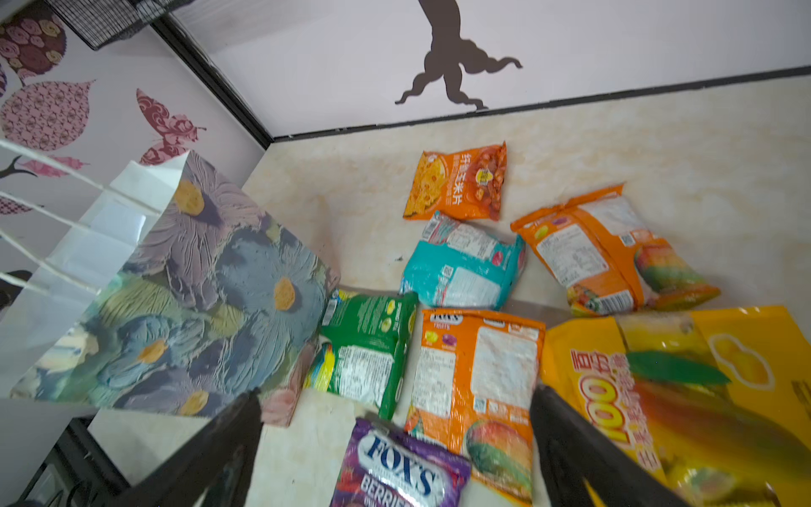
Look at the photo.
If fog creeps into the image from the bottom edge, which of the orange packet at x=457, y=180 or the green packet at x=367, y=326 is swallowed first?
=> the green packet
Is the gripper's horizontal pixel coordinate larger or smaller than the orange packet at x=457, y=180's, when x is measured from the left edge of the camera image?
=> smaller
Want the painterly-print paper bag at x=198, y=328 closer to the image centre? Push it from which side, right or left?
=> left
To group a napkin with the painterly-print paper bag at x=198, y=328, which side of the photo, left or right, should it be placed on?
=> left
